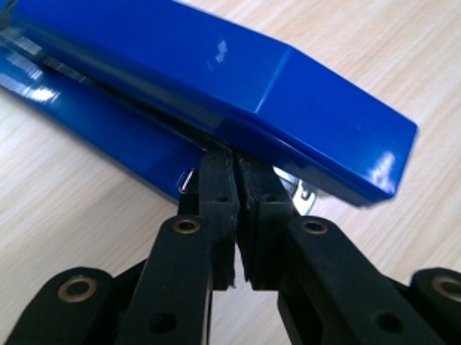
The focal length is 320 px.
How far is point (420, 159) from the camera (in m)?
0.16
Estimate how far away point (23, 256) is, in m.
0.11
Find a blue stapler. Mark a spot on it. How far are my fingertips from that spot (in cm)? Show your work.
Where the fingertips would meet: at (238, 184), depth ~ 11.2 cm
Blue stapler: at (168, 85), depth ~ 9.7 cm
Ahead = object depth - fingertip depth = 9.7 - 11.2 = -1.5 cm
Right of the fingertips ~ -2.2 cm
Down from the fingertips ~ -3.0 cm
Straight-line distance = sqrt(ahead**2 + right**2 + down**2) = sqrt((-1.5)**2 + (-2.2)**2 + (-3.0)**2) = 4.0 cm
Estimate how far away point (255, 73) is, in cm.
9.1
